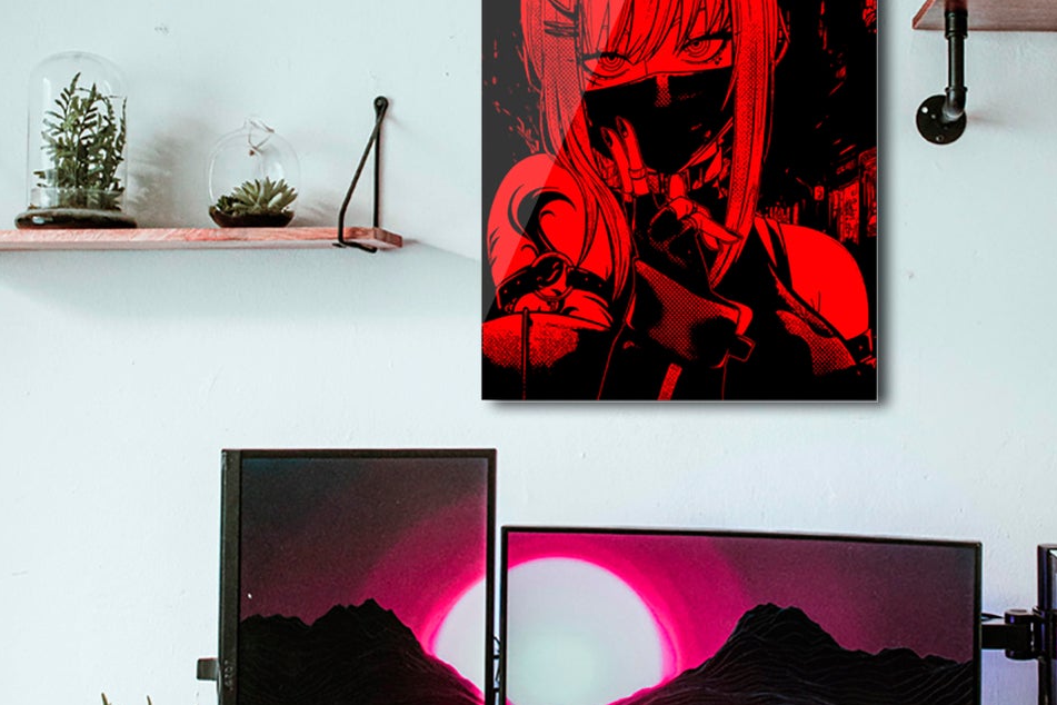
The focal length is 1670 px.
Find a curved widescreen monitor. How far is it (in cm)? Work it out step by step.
Position in the image: (741, 675)
Edge pixels: (505, 658), (979, 688)
Span in pixels = sqrt((979 - 505)**2 + (688 - 658)**2) = 475 px
True span ~ 52.0 cm
Distance from the camera = focal length * true span / span in pixels = 1670 * 52.0 / 475 = 182.8 cm
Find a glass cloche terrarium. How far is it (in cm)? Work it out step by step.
Position in the image: (76, 142)
Edge pixels: (75, 225), (78, 52)
Span in pixels = sqrt((78 - 75)**2 + (225 - 52)**2) = 173 px
True span ~ 20.1 cm
Distance from the camera = focal length * true span / span in pixels = 1670 * 20.1 / 173 = 194.0 cm
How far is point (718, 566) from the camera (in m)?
1.832
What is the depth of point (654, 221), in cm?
198.5
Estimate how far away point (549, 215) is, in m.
1.995
